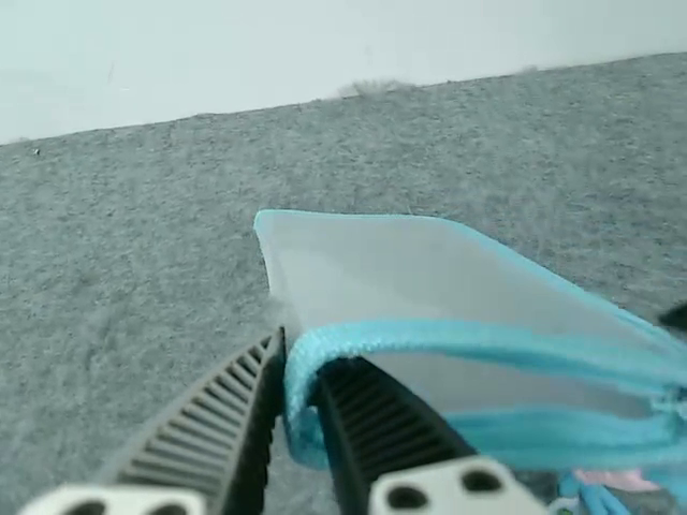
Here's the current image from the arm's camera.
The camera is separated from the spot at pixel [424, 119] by 392 millimeters.
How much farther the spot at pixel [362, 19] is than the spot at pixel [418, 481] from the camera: 309 millimeters.
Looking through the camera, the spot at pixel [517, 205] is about 323 millimeters away.
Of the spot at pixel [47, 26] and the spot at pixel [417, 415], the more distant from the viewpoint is the spot at pixel [47, 26].
